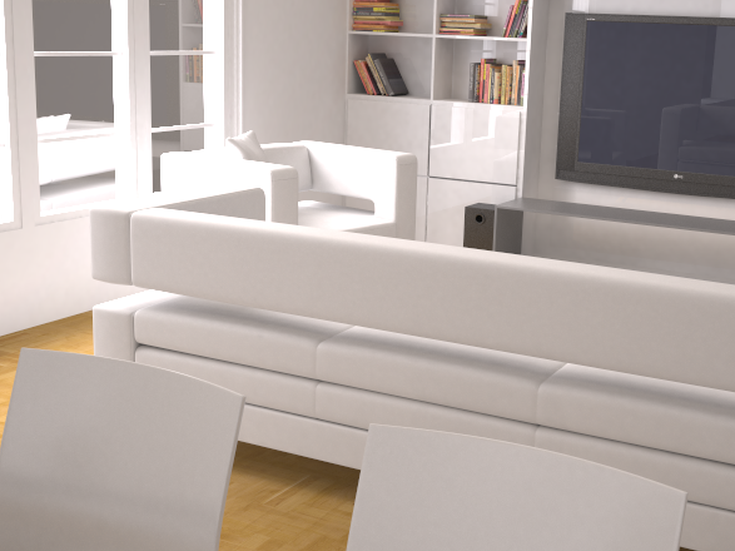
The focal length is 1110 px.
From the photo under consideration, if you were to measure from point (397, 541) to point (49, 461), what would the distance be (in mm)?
675

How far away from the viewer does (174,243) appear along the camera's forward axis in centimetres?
371

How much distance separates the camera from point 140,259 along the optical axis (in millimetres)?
3803

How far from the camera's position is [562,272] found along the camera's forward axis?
305 centimetres

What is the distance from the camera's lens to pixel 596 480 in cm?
149

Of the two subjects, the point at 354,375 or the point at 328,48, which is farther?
the point at 328,48

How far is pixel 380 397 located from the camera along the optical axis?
3432mm

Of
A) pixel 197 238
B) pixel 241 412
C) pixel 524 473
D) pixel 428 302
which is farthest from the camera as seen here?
pixel 197 238

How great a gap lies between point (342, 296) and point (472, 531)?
189 centimetres

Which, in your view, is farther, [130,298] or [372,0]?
[372,0]

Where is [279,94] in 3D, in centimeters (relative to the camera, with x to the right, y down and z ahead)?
(-55, -114, 704)

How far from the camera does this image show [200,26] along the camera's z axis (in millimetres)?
6369

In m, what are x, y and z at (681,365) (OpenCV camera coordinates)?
(0.84, 0.24, 2.91)

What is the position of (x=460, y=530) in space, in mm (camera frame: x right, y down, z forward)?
(132, 363, 1573)

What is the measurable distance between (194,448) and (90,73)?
4.25 m

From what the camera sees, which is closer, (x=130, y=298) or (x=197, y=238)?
(x=197, y=238)

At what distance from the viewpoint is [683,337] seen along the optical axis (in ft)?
9.50

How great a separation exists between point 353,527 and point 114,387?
1.74ft

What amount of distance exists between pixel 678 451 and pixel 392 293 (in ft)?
3.10

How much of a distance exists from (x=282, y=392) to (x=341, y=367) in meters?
0.25

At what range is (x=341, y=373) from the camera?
3.48 m

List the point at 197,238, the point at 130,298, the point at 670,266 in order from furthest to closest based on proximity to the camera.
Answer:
1. the point at 670,266
2. the point at 130,298
3. the point at 197,238

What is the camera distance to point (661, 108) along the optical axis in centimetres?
682
